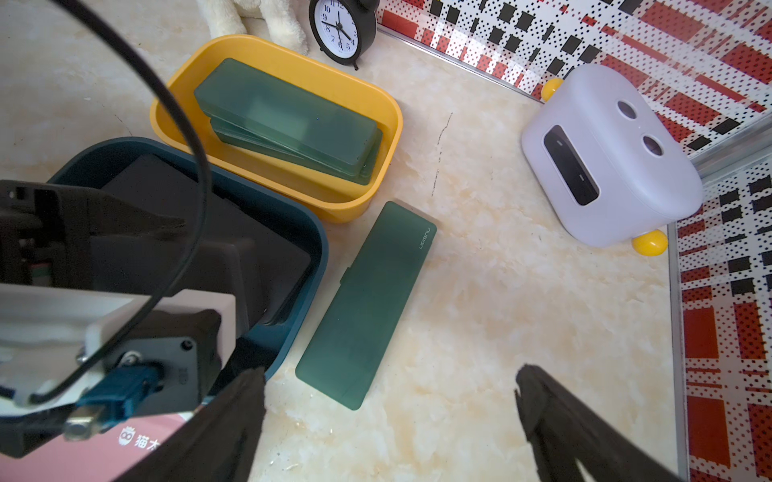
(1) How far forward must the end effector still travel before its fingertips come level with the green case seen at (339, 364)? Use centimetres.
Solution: 12
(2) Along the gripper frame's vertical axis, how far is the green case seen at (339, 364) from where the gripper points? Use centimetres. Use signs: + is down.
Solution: 13
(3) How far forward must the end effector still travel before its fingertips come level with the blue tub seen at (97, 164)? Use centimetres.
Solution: 20
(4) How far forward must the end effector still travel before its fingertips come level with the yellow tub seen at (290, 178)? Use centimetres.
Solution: 27
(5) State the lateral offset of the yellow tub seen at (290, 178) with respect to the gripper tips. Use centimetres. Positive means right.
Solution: -13
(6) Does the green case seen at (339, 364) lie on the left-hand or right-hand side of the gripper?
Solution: left
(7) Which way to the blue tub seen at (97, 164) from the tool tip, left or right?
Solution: left
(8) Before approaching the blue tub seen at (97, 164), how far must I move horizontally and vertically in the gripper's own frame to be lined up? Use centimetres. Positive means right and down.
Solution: [-28, -3]
